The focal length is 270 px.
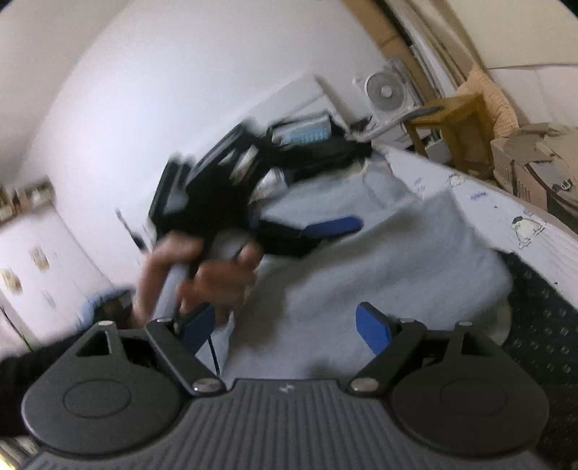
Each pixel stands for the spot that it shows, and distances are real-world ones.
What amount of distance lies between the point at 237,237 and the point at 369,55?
1.965 metres

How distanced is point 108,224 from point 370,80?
8.530 ft

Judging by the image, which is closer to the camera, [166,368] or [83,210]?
[166,368]

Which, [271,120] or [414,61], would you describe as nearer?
[414,61]

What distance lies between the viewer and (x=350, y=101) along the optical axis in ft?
5.573

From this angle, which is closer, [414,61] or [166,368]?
[166,368]

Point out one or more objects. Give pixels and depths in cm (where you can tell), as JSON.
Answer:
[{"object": "dark patterned garment", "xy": [542, 325]}, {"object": "wooden stool", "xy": [455, 123], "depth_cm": 78.9}, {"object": "fan", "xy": [385, 90], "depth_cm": 139.1}, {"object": "beige bag", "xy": [535, 163]}]

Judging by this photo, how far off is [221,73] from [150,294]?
196.7cm

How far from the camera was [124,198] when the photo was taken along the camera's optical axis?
84.04 inches

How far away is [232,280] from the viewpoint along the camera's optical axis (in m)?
0.218

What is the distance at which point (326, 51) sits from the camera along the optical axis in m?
1.545

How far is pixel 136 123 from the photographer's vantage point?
1835mm

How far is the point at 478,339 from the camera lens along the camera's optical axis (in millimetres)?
68

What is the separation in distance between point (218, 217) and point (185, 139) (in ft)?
6.451

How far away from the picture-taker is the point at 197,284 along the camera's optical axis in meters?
0.211

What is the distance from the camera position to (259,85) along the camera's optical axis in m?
1.690

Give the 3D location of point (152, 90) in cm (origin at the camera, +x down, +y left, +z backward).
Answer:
(-121.5, 106.8, -171.7)

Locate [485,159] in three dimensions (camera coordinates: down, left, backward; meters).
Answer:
(-0.368, -0.897, -0.916)
